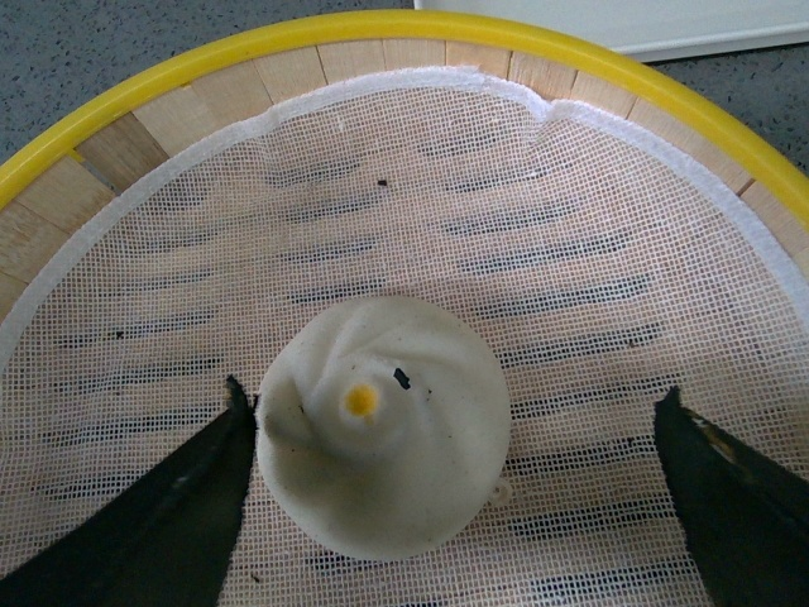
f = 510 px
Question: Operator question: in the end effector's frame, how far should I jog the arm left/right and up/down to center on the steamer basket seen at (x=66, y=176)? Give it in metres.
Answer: Left: 0.096 metres, then up: 0.035 metres

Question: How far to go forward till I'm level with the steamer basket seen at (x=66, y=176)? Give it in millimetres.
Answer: 52 millimetres

